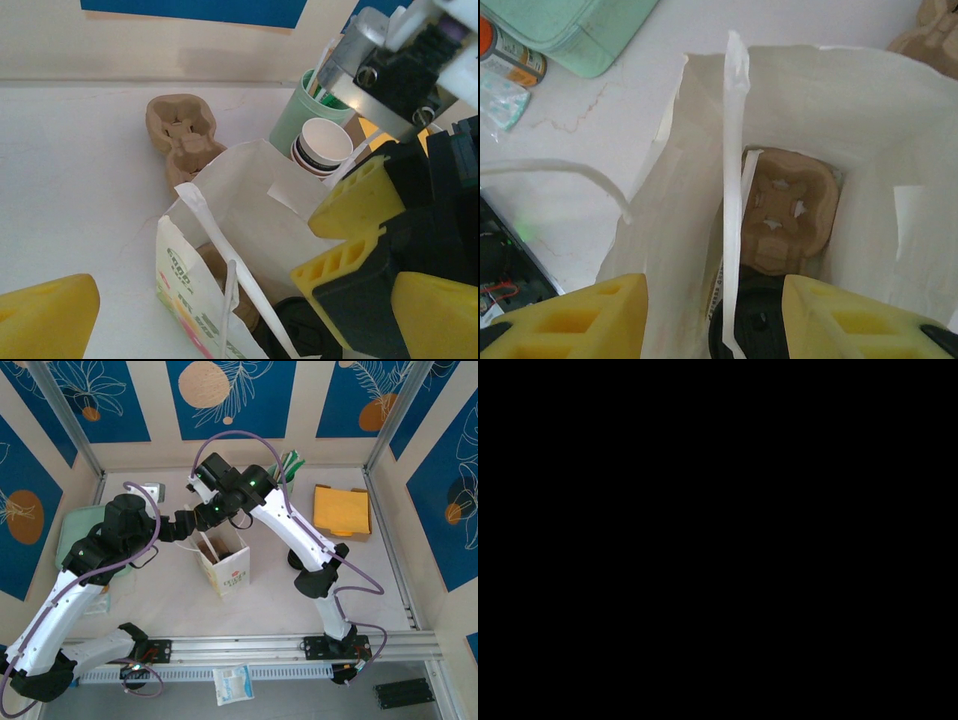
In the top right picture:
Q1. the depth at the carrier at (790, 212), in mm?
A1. Its depth is about 366 millimeters.

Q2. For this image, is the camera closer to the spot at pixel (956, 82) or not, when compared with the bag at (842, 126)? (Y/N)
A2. Y

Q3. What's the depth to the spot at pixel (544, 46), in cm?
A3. Close to 34.2 centimeters.

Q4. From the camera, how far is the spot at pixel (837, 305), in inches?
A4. The camera is 2.9 inches from the spot at pixel (837, 305).

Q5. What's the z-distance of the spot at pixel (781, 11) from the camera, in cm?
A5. About 38.9 centimeters.

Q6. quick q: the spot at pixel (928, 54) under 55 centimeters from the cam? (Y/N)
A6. Y

